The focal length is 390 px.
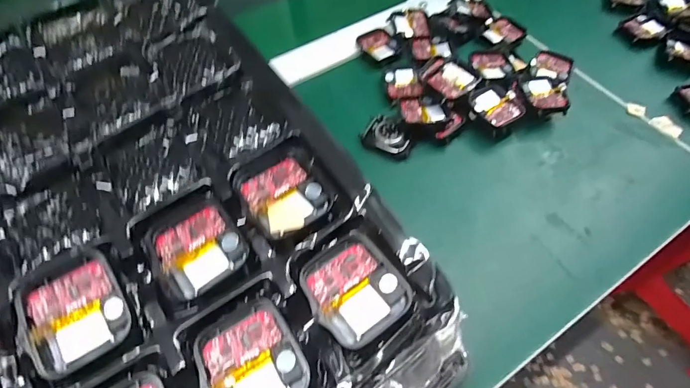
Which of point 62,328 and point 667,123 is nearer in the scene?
point 62,328

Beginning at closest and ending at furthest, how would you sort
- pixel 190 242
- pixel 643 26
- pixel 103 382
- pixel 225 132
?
pixel 103 382
pixel 190 242
pixel 225 132
pixel 643 26

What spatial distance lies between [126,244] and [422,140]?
239 millimetres

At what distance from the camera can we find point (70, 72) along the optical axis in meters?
0.23

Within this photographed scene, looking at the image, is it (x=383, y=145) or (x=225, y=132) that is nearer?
(x=225, y=132)

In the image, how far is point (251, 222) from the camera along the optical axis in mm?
178

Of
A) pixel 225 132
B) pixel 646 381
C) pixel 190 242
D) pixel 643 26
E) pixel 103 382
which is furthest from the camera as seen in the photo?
pixel 646 381

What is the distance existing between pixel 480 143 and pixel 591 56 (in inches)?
7.43

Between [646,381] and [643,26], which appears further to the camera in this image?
[646,381]

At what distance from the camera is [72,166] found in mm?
205

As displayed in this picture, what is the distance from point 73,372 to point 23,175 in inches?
4.32

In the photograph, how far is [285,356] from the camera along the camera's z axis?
0.507ft

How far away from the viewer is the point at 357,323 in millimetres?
163

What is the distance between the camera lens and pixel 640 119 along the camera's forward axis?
34.7cm

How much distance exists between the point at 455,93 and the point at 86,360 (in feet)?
1.01

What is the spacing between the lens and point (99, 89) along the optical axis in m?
0.23

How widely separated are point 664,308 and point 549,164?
866 mm

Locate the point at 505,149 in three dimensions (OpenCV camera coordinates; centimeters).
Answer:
(13.8, -3.8, 33.5)

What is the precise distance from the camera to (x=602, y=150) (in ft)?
1.08

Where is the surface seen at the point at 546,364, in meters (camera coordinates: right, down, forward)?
(0.474, 0.402, 0.921)

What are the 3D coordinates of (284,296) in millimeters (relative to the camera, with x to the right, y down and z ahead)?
(-25, 43, 164)

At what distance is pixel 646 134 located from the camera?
336 millimetres

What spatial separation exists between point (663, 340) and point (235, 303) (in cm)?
119.9
